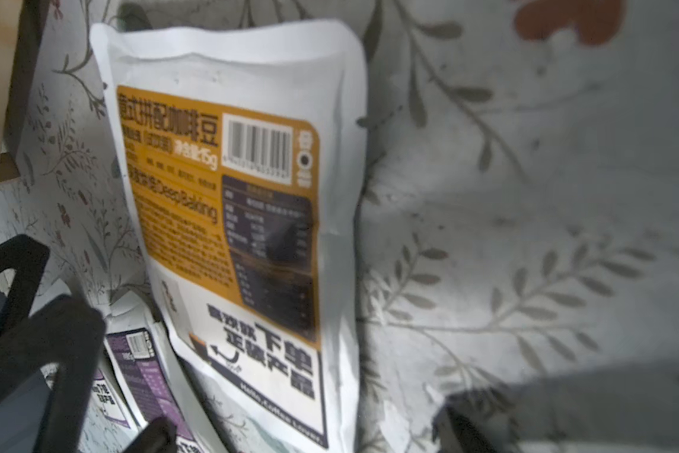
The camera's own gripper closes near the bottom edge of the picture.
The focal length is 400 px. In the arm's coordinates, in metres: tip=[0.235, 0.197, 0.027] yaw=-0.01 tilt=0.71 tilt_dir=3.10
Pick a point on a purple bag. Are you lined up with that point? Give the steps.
Purple bag: pixel (156, 398)
Going straight down, the gripper lands at: (361, 387)
Offset right in the picture ≈ -0.114 m
Offset up in the picture ≈ -0.080 m
Picture right, in the arm's axes = (cos(yaw), sin(yaw)) = (cos(-0.01), sin(-0.01)) = (1.000, -0.010)
Picture up, in the arm's axes = (-sin(yaw), cos(yaw)) = (0.010, 1.000)
Move = offset right * picture right + offset up * picture up = -0.114 * (1.000, -0.010) + (-0.080) * (0.010, 1.000) = (-0.115, -0.079) m
Goal = tip + move = (0.235, 0.197) + (-0.115, -0.079) = (0.120, 0.118) m
Length of the move = sqrt((-0.115)^2 + (-0.079)^2) = 0.140 m
Lined up (within 0.02 m)? 0.140 >= 0.02, so no
